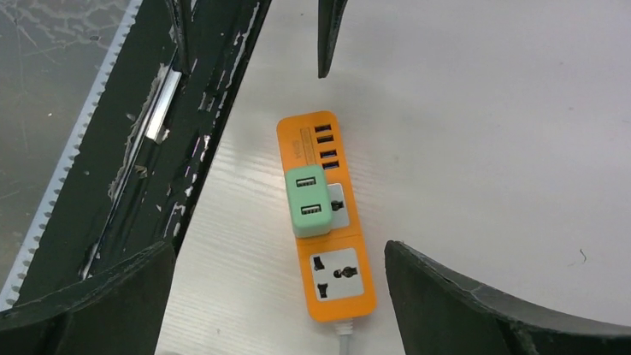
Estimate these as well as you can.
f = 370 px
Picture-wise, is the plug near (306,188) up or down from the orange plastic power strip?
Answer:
Up.
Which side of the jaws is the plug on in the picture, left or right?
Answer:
Right.
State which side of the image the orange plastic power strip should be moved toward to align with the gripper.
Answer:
Left.
